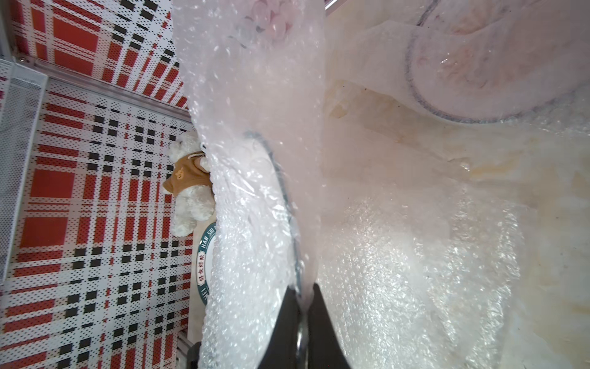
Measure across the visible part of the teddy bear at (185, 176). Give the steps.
True span ≈ 28.7 cm
Opposite edges: (179, 136), (193, 229)
Apparent span = √((193 − 179)² + (229 − 136)²) = 94 px
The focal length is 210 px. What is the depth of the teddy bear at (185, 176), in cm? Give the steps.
Depth = focal length × true span ÷ apparent span = 210 × 28.7 ÷ 94 = 64.1 cm
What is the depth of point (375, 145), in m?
0.311
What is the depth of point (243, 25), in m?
0.144
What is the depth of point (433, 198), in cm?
25.3
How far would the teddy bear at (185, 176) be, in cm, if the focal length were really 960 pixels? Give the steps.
Depth = focal length × true span ÷ apparent span = 960 × 28.7 ÷ 94 = 293.1 cm
